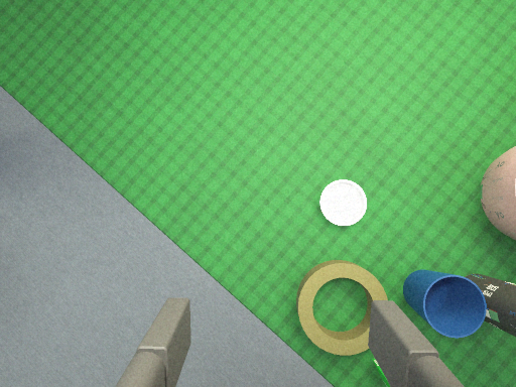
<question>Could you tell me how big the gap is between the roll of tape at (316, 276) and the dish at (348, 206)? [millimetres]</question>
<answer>46</answer>
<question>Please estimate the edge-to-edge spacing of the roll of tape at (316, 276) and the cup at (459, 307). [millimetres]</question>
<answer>27</answer>
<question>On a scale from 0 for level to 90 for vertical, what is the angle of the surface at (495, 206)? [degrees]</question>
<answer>79</answer>
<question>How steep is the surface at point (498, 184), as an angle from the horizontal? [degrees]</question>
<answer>82</answer>
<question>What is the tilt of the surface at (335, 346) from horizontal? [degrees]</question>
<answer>0</answer>
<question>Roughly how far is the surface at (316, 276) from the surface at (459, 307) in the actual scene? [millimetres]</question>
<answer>173</answer>
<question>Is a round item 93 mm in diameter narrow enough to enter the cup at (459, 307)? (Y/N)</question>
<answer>N.</answer>
